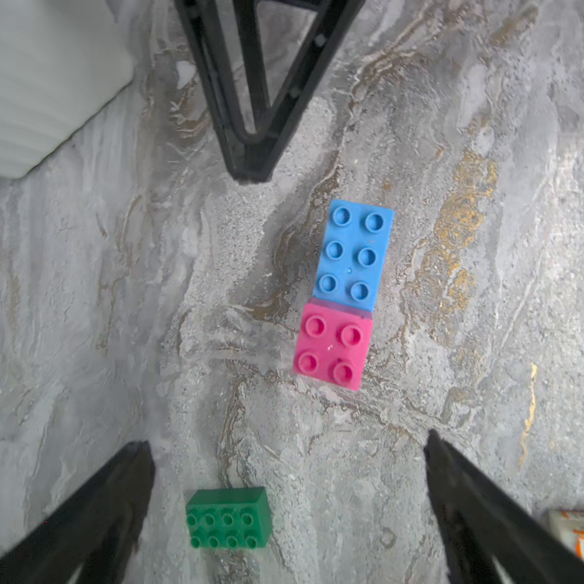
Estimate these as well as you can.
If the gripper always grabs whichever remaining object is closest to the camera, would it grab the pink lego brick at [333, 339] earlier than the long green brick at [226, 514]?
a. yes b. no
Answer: a
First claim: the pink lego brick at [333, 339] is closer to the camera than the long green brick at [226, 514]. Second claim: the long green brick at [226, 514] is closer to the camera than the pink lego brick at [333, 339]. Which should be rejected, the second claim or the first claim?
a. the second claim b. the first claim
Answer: a
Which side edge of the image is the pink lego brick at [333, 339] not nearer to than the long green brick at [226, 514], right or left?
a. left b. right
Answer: a
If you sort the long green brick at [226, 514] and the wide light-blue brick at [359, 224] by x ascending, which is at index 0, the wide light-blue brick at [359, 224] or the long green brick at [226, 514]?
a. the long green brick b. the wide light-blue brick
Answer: a
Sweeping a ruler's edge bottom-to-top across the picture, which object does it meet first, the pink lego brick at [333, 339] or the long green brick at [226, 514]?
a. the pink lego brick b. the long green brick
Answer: b
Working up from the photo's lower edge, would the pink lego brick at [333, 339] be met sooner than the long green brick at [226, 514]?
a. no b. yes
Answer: a
